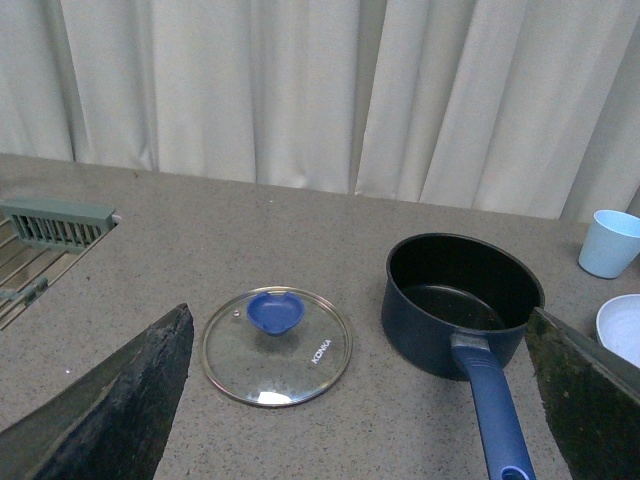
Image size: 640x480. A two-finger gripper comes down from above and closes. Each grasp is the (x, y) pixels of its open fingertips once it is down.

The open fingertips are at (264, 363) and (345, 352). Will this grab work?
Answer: No

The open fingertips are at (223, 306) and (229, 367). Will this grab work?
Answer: No

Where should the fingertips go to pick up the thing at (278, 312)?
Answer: [[237, 330], [312, 328]]

